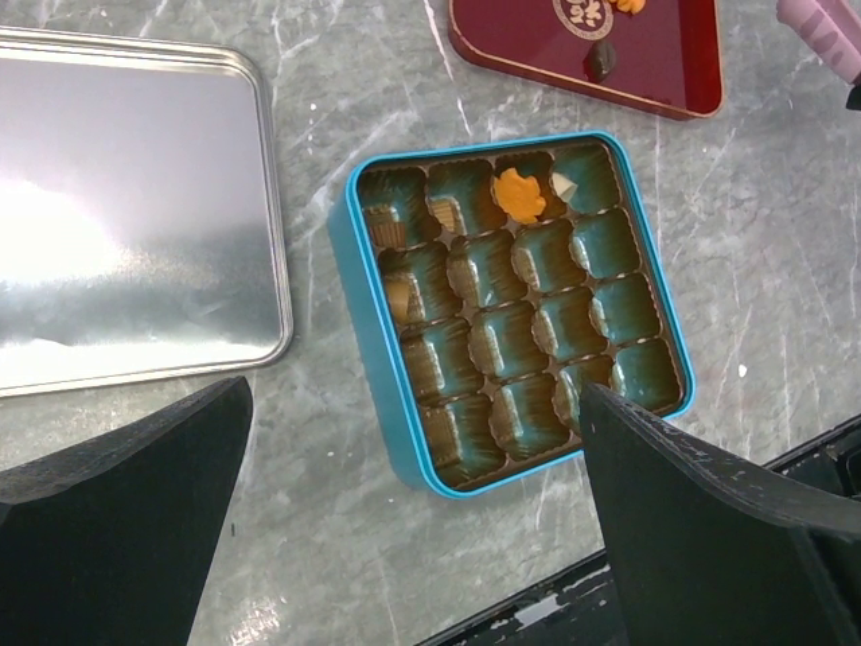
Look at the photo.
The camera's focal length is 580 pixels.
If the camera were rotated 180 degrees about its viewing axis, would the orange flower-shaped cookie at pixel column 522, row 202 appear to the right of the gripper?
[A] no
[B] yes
[A] no
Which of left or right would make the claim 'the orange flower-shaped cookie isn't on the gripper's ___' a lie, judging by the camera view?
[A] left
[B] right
[B] right
